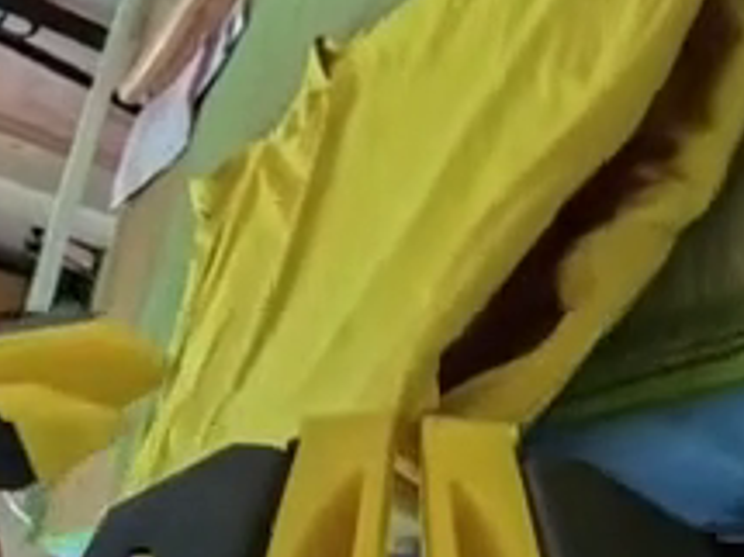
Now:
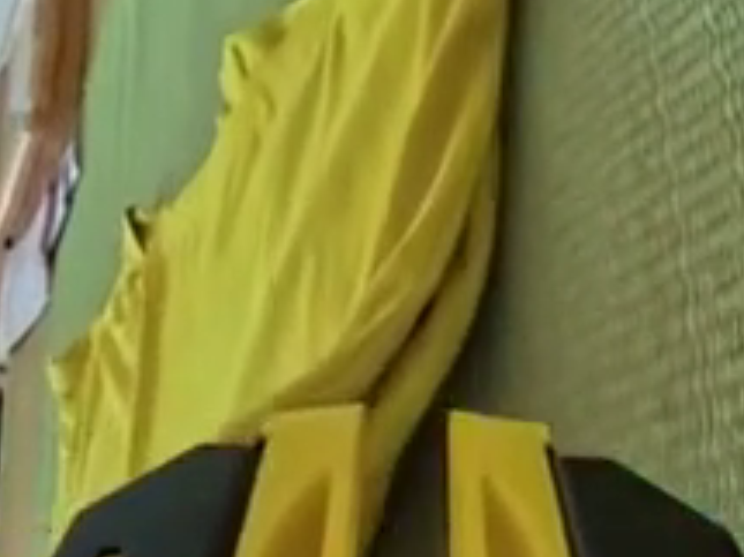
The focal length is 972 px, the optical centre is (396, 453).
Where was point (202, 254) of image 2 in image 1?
[406, 67]
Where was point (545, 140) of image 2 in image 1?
out of view
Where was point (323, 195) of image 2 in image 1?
out of view
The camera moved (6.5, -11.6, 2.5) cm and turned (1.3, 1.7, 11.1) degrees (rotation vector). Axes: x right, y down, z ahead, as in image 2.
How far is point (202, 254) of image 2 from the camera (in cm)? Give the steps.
In image 1: (406, 67)
Lens distortion: too large to triangulate
Depth ≈ 61.4 cm
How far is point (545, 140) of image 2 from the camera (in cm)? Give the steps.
In image 1: out of view, so can't triangulate
Depth ≈ 30.1 cm
